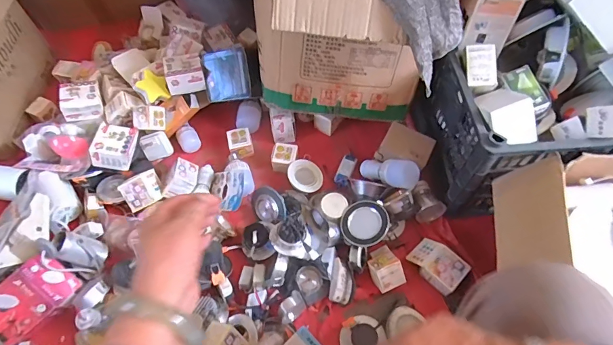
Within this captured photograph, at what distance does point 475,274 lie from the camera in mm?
762

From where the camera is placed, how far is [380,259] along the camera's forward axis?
2.610 feet

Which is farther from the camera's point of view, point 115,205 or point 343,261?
point 115,205

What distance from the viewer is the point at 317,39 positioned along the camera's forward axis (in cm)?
74.2

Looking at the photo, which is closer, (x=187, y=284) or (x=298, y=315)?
(x=187, y=284)

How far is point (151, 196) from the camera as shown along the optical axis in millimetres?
857

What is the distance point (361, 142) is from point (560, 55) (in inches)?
17.65

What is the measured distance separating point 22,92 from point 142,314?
99.2cm

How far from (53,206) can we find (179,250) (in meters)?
0.681

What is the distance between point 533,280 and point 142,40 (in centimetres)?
113.3

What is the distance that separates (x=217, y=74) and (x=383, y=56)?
396 mm

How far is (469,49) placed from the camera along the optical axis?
0.744 meters

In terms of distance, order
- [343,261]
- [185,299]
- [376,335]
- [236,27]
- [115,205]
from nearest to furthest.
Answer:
[185,299], [376,335], [343,261], [115,205], [236,27]

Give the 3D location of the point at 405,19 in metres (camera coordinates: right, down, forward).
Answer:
(0.156, -0.242, 0.625)

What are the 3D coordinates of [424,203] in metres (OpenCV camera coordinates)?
(0.254, 0.066, 0.848)

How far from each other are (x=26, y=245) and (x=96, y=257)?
0.139m

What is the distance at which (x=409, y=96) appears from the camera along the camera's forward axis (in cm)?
82.7

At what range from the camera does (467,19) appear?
731mm

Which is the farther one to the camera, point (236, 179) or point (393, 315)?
point (236, 179)

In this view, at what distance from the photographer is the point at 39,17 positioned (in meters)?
1.147

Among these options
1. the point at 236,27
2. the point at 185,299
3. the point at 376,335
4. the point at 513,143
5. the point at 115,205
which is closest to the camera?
the point at 185,299

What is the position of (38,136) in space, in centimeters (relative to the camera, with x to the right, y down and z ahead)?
(-61.2, -8.2, 90.4)

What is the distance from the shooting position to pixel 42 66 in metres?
1.083
